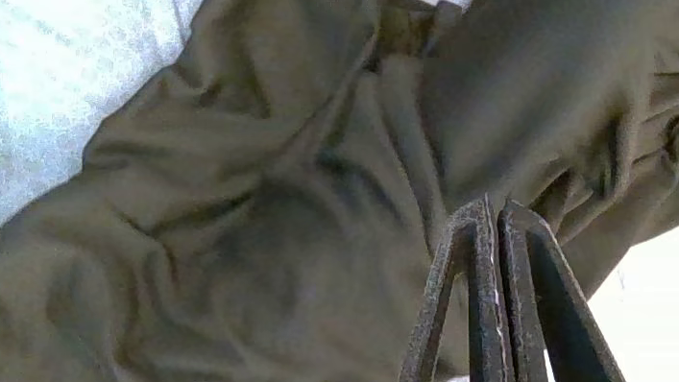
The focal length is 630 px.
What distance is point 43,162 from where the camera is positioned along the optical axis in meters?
0.271

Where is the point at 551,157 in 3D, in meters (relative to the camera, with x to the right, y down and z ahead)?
(0.116, -0.019, 0.329)

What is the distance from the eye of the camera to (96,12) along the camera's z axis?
0.272m

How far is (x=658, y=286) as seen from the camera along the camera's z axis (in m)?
0.406

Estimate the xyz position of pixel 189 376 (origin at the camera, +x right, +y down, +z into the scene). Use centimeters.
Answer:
(-5.9, 7.5, 25.9)

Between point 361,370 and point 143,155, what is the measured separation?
13.5cm

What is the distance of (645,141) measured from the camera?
37.0cm

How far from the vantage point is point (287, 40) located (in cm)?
29.0

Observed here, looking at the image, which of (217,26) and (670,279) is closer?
(217,26)

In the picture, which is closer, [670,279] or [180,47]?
[180,47]

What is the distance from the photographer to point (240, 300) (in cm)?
27.0

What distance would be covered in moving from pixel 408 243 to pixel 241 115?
92 mm

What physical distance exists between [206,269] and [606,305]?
0.854 ft

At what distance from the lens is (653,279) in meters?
0.403

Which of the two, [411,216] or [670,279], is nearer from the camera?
[411,216]

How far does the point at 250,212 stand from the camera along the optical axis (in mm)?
279

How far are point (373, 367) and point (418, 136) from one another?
11.2 cm

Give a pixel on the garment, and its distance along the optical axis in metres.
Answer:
(209, 272), 0.268 metres
